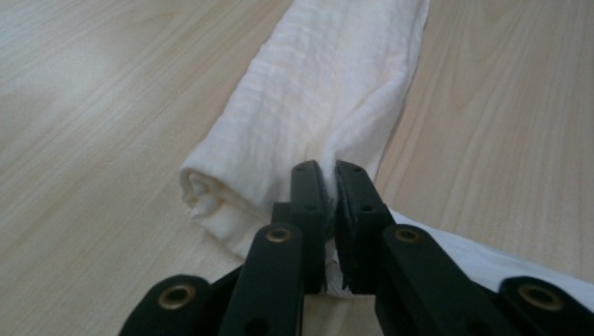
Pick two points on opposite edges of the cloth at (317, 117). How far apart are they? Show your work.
Actual span ≈ 7.3 cm
Endpoints: (247, 70), (381, 160)
Span in the image = √((381 − 247)² + (160 − 70)²) = 161 px
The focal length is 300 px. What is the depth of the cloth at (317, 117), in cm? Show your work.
Depth = focal length × actual span ÷ span in the image = 300 × 7.3 ÷ 161 = 13.6 cm
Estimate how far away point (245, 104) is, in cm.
12.2
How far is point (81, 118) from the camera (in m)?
0.14
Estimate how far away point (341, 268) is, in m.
0.09
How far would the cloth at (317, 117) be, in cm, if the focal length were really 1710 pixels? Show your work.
Depth = focal length × actual span ÷ span in the image = 1710 × 7.3 ÷ 161 = 77.5 cm
